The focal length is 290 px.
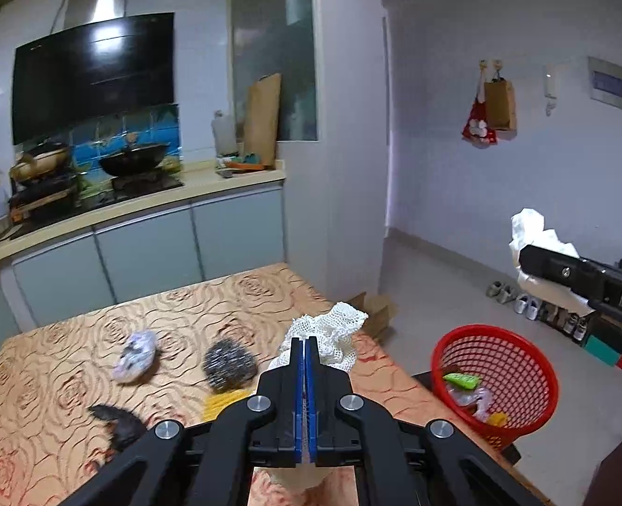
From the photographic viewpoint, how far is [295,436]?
0.07 metres

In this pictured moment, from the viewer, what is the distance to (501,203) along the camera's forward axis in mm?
1667

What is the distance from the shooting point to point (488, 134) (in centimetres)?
154.3

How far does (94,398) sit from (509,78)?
7.650ft

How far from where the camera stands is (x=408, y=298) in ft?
5.51

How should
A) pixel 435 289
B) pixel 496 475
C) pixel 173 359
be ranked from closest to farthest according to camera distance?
pixel 496 475 → pixel 173 359 → pixel 435 289

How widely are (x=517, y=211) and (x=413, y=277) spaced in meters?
0.90

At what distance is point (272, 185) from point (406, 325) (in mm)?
979

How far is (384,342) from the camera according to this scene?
1325 millimetres

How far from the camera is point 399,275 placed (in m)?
1.95

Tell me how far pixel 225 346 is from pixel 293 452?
0.27m

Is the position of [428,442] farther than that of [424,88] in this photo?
No

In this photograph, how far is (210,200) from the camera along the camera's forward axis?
3.280 ft

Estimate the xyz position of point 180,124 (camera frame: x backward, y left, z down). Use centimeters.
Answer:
(-129.9, 67.4, -69.2)

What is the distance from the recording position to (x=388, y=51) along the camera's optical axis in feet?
6.40

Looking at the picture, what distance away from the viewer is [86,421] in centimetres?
22.0

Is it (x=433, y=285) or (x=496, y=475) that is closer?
(x=496, y=475)

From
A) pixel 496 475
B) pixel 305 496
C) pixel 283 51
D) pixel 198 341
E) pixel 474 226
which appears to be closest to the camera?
pixel 496 475

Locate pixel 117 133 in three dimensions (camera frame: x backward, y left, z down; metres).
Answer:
(-1.111, 0.952, -0.622)

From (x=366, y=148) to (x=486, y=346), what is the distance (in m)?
0.81

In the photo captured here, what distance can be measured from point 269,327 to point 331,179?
662 mm

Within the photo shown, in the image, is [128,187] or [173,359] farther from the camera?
[128,187]

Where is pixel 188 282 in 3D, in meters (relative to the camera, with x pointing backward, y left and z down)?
(-1.038, 0.473, 0.107)
